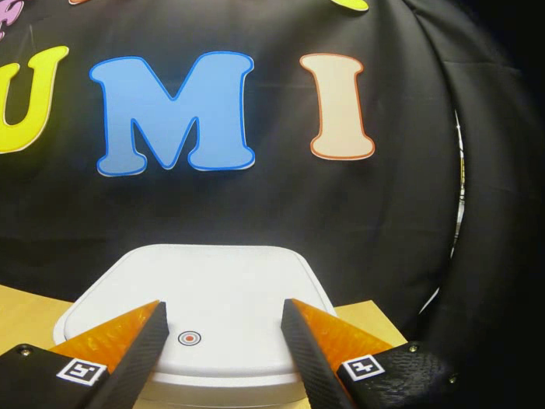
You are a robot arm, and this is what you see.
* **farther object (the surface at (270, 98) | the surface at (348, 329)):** surface at (270, 98)
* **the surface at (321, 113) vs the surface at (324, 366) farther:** surface at (321, 113)
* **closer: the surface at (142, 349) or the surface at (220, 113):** surface at (142, 349)
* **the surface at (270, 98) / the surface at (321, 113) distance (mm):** 120
